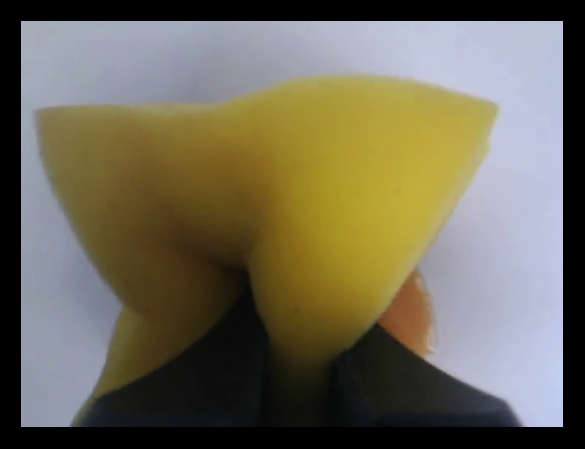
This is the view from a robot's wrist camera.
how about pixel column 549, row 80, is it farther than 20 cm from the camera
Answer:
no
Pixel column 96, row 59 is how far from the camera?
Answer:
about 16.7 cm
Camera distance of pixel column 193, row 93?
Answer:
about 16.0 cm
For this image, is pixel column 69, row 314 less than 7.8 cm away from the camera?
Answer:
no
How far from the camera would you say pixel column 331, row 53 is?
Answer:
about 14.5 cm
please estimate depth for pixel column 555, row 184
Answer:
about 13.0 cm
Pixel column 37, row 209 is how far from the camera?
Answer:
about 18.4 cm
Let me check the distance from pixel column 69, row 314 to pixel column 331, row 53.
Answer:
about 15.2 cm
